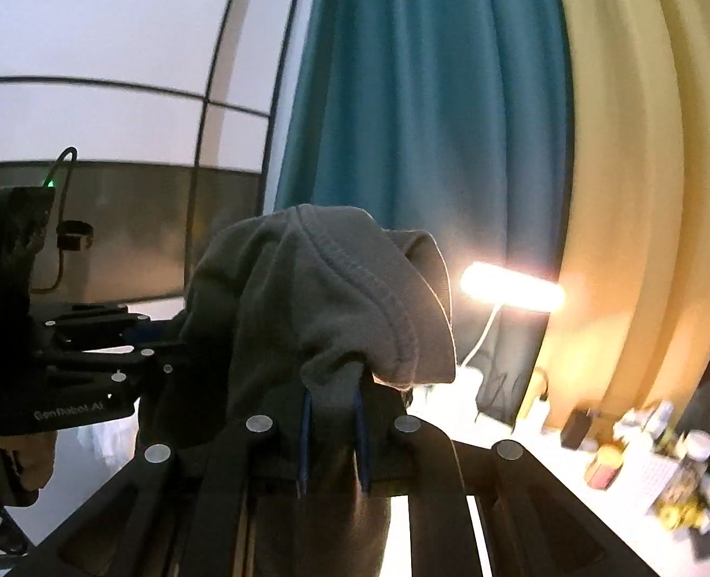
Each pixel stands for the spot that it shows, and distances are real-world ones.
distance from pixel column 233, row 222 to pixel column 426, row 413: 20.7 in.
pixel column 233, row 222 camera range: 25.0 in.
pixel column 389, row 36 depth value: 21.6 in.
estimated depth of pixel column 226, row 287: 6.4 in.
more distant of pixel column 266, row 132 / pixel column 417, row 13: Pixel column 266, row 132.
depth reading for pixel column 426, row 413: 22.5 in.
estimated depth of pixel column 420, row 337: 4.5 in.
